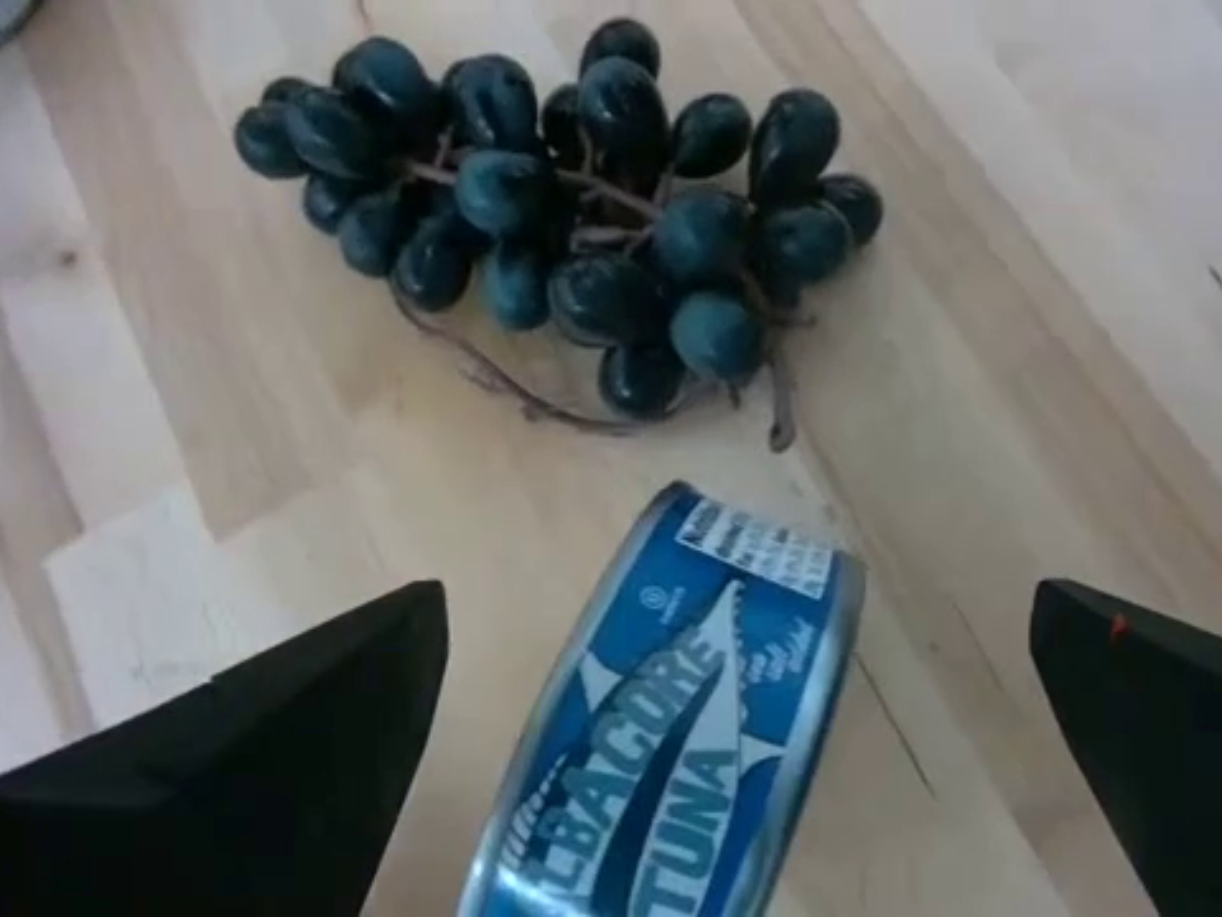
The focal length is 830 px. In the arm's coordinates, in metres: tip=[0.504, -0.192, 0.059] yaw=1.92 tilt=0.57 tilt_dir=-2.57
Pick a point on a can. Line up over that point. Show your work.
Can: pixel (642, 824)
Spot straight below the gripper: (745, 609)
Gap right in the image: about -0.012 m
Gap up in the image: about -0.025 m
Image right, in the arm's axes = (cos(yaw), sin(yaw)) = (cos(1.92), sin(1.92)) = (-0.342, 0.940)
Image up, in the arm's axes = (-sin(yaw), cos(yaw)) = (-0.940, -0.342)
Move = gap right * image right + gap up * image up = -0.012 * (-0.342, 0.940) + (-0.025) * (-0.940, -0.342) = (0.028, -0.003) m
Goal = tip + move = (0.504, -0.192) + (0.028, -0.003) = (0.532, -0.195) m
Length of the move = sqrt(0.028^2 + (-0.003)^2) = 0.028 m
Lined up to begin with (within 0.02 m)? 0.028 >= 0.02, so no
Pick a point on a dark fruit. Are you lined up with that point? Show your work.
Dark fruit: pixel (800, 128)
Spot straight below the gripper: (745, 609)
Gap right in the image: about 0.010 m
Gap up in the image: about 0.095 m
Image right, in the arm's axes = (cos(yaw), sin(yaw)) = (cos(1.92), sin(1.92)) = (-0.342, 0.940)
Image up, in the arm's axes = (-sin(yaw), cos(yaw)) = (-0.940, -0.342)
Move = gap right * image right + gap up * image up = 0.010 * (-0.342, 0.940) + 0.095 * (-0.940, -0.342) = (-0.093, -0.023) m
Goal = tip + move = (0.504, -0.192) + (-0.093, -0.023) = (0.411, -0.215) m
Length of the move = sqrt((-0.093)^2 + (-0.023)^2) = 0.096 m
Lined up (within 0.02 m)? 0.096 >= 0.02, so no
